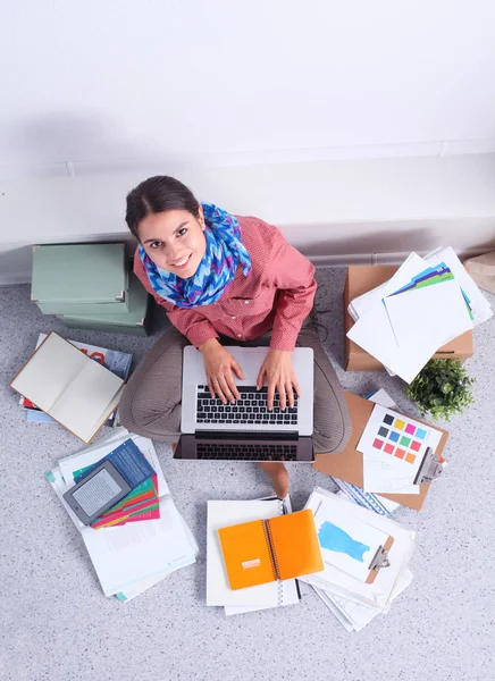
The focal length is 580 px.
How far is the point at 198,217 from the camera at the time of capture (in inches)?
38.9

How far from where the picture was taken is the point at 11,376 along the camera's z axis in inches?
67.1

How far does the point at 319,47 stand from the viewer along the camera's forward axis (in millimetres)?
997

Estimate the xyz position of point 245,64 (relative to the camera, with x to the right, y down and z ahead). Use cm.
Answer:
(0, -49, 103)

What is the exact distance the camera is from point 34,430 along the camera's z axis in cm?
167

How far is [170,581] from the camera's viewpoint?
5.26 feet

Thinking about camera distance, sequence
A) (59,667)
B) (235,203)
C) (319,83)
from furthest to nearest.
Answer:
1. (59,667)
2. (235,203)
3. (319,83)

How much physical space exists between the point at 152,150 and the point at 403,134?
558 millimetres

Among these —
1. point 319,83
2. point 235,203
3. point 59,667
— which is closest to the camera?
point 319,83

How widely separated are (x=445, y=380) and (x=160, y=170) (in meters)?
0.88

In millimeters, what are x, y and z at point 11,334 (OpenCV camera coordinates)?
(-702, -19, 1727)

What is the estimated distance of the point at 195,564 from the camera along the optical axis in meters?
1.61

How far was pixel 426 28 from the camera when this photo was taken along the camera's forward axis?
96cm

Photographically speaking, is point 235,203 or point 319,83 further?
point 235,203

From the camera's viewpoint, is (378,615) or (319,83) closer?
(319,83)

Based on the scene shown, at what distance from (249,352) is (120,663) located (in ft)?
3.05

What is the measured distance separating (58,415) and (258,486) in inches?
23.3

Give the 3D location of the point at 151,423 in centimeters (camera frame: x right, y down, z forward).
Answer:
(-24, 21, 146)

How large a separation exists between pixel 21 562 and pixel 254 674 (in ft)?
2.35

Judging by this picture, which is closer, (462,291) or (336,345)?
(462,291)

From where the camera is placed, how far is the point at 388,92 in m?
1.13

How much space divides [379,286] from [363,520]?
644 mm

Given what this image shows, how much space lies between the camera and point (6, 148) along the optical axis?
1275 mm
